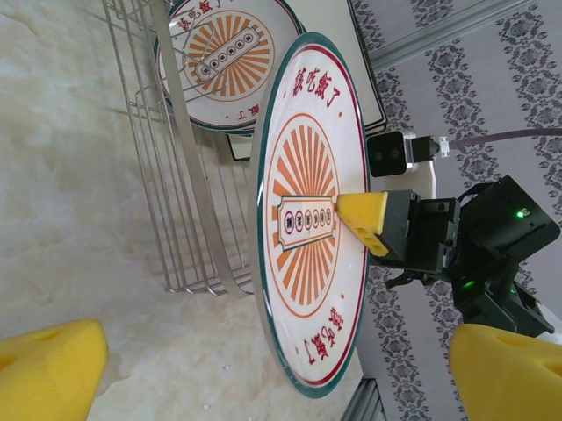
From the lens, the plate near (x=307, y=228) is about 8 in away.
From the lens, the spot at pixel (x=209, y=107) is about 16 in away.
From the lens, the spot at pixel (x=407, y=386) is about 32 in away.
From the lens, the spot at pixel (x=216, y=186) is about 19 in away.
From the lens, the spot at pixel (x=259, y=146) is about 5 in away.
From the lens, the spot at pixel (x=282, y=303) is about 7 in away.
